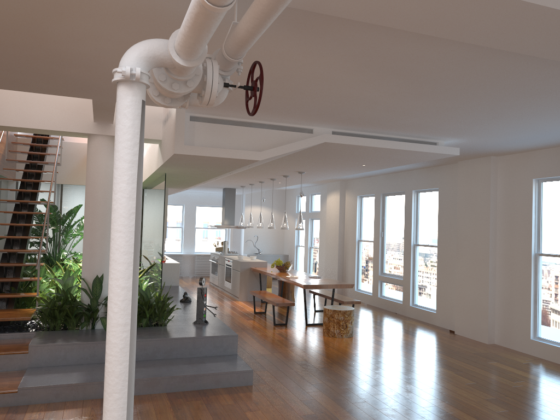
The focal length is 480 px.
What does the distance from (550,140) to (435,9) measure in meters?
4.25

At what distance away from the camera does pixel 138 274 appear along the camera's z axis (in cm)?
185

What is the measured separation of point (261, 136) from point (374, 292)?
19.4ft

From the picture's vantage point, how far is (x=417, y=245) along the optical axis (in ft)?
29.1

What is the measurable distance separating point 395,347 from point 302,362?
1578 millimetres

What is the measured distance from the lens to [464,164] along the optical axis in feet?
24.8

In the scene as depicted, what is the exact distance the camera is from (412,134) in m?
5.65

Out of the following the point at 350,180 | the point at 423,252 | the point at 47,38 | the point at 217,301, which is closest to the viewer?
the point at 47,38

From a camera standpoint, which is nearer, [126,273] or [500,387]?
[126,273]

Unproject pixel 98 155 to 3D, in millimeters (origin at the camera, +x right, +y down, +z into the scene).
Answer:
(-2070, -621, 5538)

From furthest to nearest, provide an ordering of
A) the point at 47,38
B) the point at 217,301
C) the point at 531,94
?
the point at 217,301, the point at 531,94, the point at 47,38

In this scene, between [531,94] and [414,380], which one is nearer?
[531,94]

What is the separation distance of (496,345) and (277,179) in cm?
485

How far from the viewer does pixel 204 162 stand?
5286 millimetres

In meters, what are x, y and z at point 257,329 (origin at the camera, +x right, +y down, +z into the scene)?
(-0.34, 1.83, 7.44)

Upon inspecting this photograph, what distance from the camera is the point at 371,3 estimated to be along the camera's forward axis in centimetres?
222

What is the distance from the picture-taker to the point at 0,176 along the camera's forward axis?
7998mm

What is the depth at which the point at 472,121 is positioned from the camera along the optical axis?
192 inches

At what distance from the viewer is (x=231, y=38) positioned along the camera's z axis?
2.14m

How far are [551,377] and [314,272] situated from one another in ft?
26.1

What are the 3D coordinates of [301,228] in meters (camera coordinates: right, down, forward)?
(0.35, 0.32, 8.14)

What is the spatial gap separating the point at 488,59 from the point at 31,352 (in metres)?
4.69

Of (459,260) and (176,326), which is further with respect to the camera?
(459,260)
